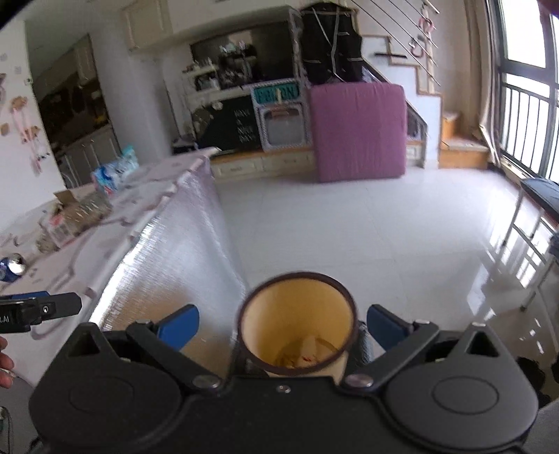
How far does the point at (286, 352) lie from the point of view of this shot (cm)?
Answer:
69.9 cm
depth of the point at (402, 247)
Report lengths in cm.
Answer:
132.4 cm
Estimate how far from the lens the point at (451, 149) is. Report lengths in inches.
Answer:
73.3 in
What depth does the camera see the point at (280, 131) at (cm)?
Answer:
196.5 cm
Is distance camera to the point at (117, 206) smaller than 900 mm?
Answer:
yes
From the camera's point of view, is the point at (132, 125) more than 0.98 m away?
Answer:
yes
